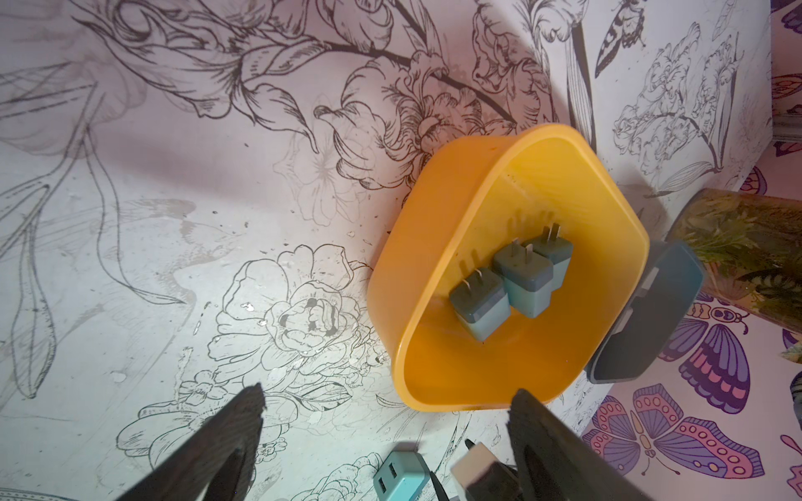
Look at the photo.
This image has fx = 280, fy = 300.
Operator: The yellow tray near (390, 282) — how far ahead of the fingertips along the approach axis? I need it in metres. A rough figure will do.
Robot: 0.07 m
